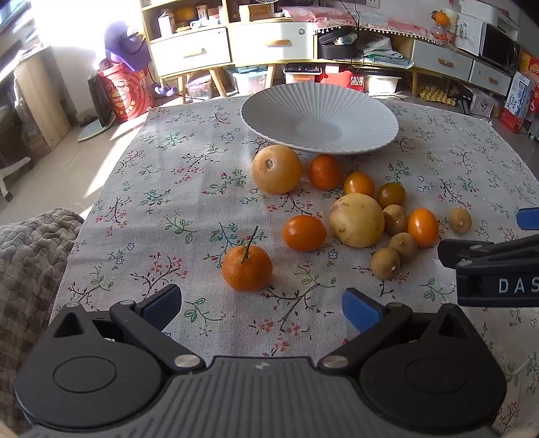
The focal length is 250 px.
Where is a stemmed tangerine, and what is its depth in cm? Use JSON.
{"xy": [247, 272], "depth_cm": 16.9}
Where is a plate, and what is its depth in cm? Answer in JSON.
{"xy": [320, 118], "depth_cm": 32.9}
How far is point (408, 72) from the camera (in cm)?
100.8
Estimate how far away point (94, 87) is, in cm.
87.5
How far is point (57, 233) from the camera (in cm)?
24.1
